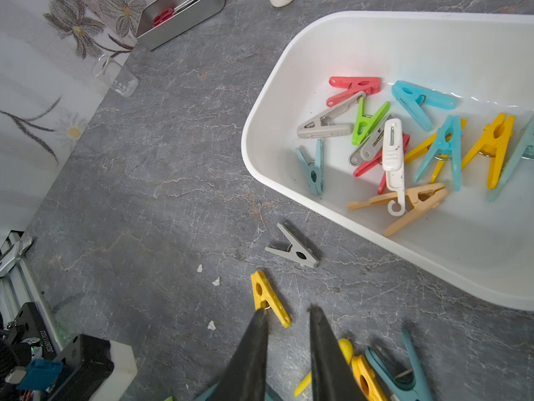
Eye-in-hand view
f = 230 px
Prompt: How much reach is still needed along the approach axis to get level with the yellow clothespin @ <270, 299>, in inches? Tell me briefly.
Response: To be level with the yellow clothespin @ <270, 299>, the gripper must still advance 3.4 in.

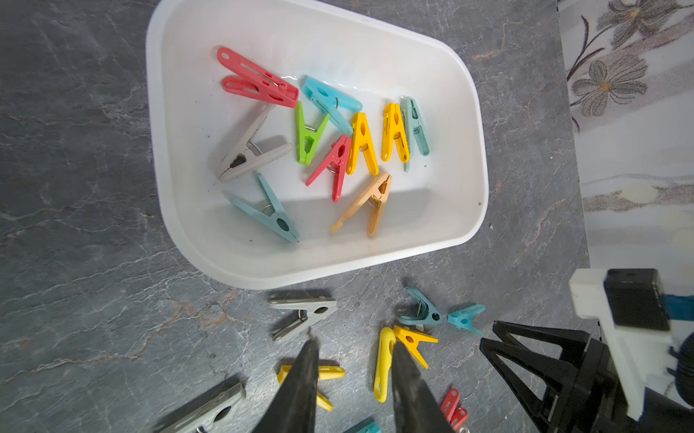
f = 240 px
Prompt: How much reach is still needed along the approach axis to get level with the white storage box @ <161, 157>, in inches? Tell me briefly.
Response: To be level with the white storage box @ <161, 157>, the gripper must still advance 2.0 in.

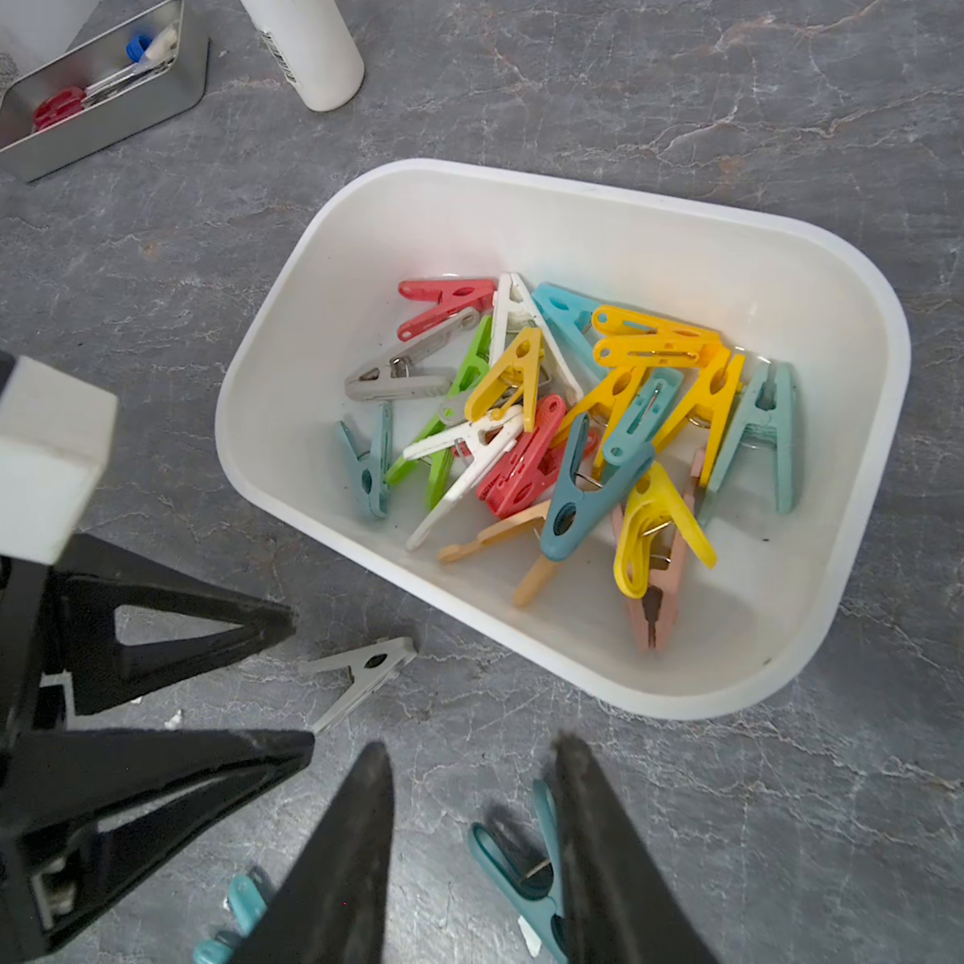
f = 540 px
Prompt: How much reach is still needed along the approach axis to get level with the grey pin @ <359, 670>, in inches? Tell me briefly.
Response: To be level with the grey pin @ <359, 670>, the gripper must still advance 4.9 in.

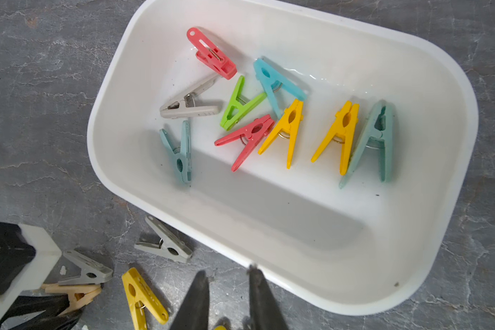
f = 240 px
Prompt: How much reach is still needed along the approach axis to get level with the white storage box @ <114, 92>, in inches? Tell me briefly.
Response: To be level with the white storage box @ <114, 92>, the gripper must still advance 5.1 in.

